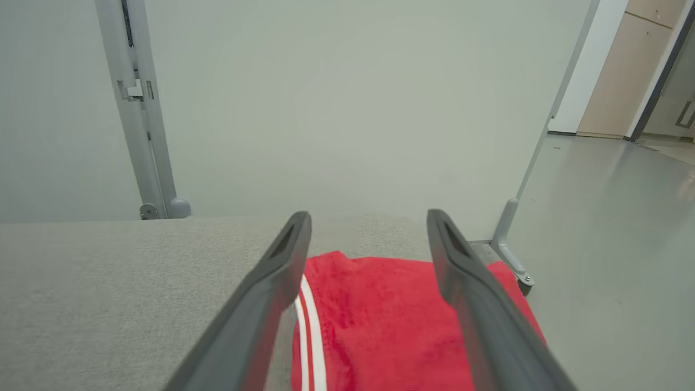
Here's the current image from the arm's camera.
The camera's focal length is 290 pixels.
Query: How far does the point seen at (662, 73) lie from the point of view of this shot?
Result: 2861 mm
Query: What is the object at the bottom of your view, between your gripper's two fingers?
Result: A piece of red fabric
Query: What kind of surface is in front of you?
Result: It is a flat, grey, speckled surface with pale panels standing behind it.
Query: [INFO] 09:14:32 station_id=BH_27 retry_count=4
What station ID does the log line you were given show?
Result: The station ID is BH_27.
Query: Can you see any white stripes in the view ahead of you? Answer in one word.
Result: Yes
